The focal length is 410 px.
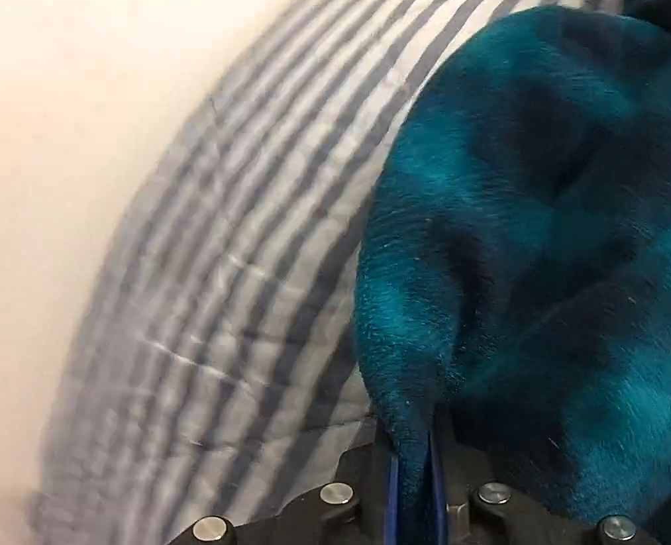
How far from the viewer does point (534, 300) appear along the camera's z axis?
0.116 m

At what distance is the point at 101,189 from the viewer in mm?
265

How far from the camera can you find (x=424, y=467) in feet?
0.299

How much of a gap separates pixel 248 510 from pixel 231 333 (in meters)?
0.092

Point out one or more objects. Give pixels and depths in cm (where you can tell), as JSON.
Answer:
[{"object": "bed", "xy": [39, 113]}, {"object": "fleece", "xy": [600, 244], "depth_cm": 10.5}, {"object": "striped quilt", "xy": [245, 216], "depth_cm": 22.4}]

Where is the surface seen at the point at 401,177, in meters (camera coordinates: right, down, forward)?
(0.020, -0.030, 0.123)

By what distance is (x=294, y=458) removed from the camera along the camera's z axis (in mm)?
172

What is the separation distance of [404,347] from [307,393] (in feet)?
0.268

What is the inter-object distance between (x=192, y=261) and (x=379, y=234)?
0.154 meters

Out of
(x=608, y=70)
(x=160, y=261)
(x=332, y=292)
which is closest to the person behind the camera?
(x=608, y=70)

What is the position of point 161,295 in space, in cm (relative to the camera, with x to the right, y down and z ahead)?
(-11.3, 1.3, 24.5)

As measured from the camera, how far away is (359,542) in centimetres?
6.4

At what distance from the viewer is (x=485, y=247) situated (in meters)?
0.119

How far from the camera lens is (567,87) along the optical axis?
4.84 inches

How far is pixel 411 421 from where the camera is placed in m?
0.097

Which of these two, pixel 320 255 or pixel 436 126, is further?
pixel 320 255

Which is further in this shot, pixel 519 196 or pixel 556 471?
pixel 519 196

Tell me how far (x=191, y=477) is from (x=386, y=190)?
18.9 cm
